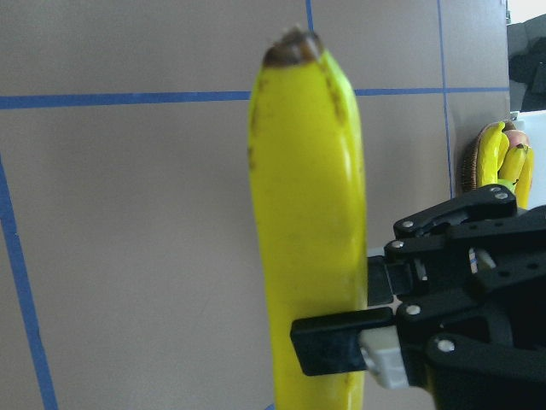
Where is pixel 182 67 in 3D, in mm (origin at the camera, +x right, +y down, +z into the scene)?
(-96, -147, 416)

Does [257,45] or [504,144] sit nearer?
[257,45]

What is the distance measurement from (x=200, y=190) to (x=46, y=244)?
0.524 feet

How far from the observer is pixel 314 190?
0.435 feet

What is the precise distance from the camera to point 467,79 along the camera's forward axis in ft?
2.921

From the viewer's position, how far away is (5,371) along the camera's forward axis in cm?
31.9

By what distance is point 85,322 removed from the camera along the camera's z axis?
1.180 ft

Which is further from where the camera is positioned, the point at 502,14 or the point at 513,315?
the point at 502,14

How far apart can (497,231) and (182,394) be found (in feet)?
1.248

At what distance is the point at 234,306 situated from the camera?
473mm

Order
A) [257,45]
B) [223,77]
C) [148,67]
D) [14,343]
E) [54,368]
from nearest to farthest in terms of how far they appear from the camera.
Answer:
[14,343] → [54,368] → [148,67] → [223,77] → [257,45]

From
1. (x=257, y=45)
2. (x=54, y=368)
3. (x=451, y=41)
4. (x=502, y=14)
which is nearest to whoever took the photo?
(x=54, y=368)

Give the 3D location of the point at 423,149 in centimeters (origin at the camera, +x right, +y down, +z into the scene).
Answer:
(29.1, -11.2, 76.7)

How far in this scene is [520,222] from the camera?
16.3cm

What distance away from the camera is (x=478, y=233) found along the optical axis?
0.165m

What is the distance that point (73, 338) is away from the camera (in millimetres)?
353

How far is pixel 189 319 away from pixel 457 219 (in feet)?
1.053

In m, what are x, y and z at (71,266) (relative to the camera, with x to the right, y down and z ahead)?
(-0.178, 0.052, 0.350)

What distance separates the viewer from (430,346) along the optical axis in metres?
0.125

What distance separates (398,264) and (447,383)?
69mm

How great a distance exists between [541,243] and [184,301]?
0.349 meters

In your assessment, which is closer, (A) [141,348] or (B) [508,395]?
(B) [508,395]

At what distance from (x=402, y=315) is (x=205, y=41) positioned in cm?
38.6
